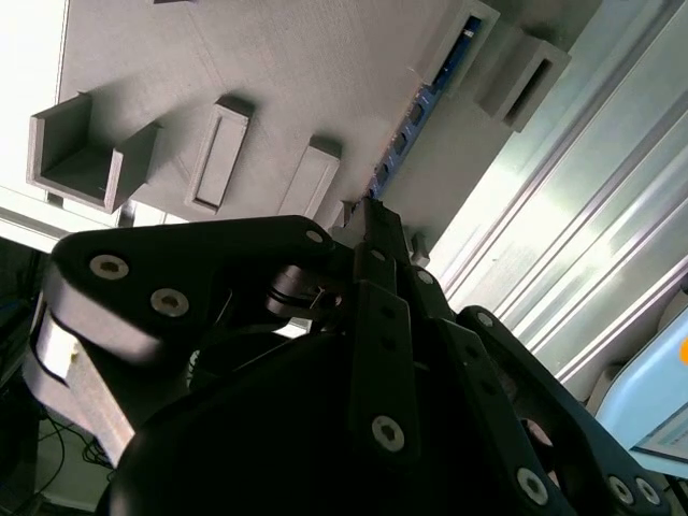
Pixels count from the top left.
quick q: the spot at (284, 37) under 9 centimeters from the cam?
no
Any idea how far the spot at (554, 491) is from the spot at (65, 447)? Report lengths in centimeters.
201.5
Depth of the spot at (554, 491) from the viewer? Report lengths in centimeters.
6.6
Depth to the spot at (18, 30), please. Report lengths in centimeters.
19.1
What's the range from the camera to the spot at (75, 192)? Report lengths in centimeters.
19.1
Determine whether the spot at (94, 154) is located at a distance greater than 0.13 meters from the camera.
yes
